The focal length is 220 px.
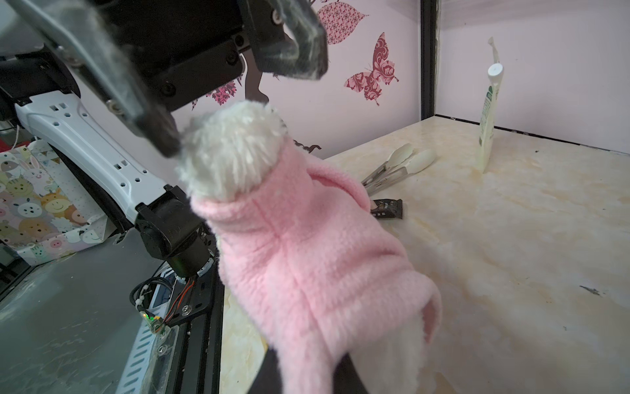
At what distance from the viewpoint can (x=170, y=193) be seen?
1.158 feet

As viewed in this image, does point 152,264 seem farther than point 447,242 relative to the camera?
Yes

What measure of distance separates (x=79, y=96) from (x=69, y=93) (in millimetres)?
11

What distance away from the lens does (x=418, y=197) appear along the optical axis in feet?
1.393

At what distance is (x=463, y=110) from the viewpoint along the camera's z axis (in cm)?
66.8

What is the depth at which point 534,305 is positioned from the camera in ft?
0.772

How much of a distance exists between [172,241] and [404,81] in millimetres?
773

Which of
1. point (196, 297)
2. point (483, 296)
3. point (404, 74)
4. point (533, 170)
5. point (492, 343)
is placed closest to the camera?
point (492, 343)

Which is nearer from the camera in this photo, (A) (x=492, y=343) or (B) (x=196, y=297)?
(A) (x=492, y=343)

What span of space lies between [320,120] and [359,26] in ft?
0.870

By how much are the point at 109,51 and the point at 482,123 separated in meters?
0.550

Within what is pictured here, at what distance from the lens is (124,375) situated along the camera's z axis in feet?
0.945

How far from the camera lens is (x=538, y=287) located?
0.248 meters

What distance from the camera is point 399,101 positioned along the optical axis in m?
0.749

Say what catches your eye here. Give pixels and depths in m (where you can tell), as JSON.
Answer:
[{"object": "dark wrapper", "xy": [386, 207], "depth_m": 0.397}, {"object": "white paw", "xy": [231, 150]}]

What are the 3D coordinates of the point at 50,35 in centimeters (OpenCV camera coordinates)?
(-8.0, -4.4, 6.9)

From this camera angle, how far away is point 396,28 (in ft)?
2.159

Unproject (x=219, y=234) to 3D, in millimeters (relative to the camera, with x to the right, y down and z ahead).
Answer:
(-28, 14, 71)
